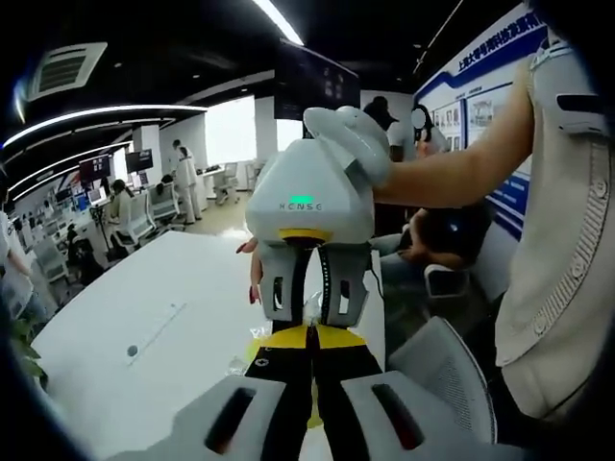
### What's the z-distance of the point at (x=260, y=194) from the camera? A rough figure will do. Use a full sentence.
The camera is separated from the point at (x=260, y=194) by 9 centimetres.

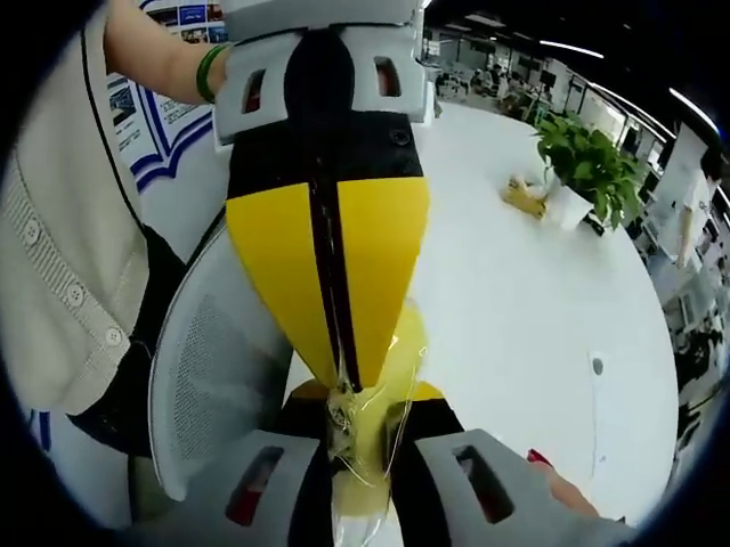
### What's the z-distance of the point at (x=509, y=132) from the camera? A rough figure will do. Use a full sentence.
The camera is separated from the point at (x=509, y=132) by 103 centimetres.

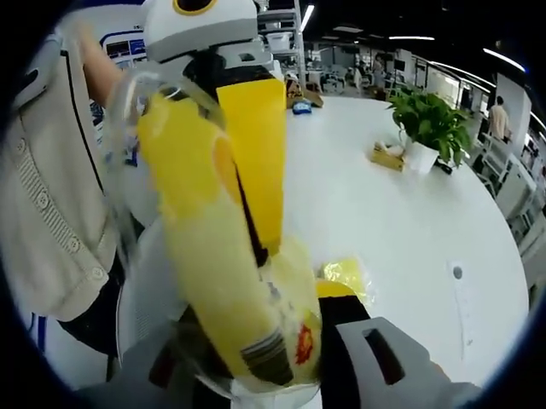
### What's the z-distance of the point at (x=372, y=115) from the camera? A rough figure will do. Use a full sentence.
The camera is separated from the point at (x=372, y=115) by 102 centimetres.

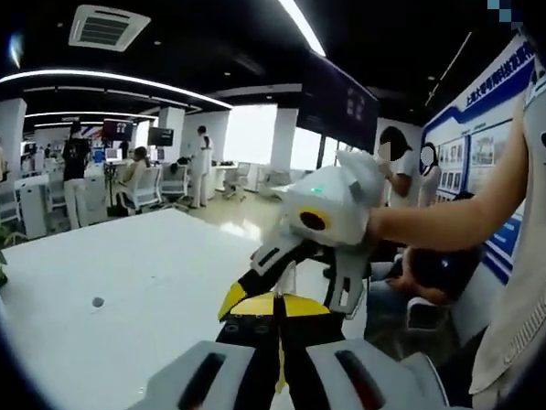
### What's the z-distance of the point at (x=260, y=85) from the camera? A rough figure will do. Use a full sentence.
The camera is separated from the point at (x=260, y=85) by 393 centimetres.

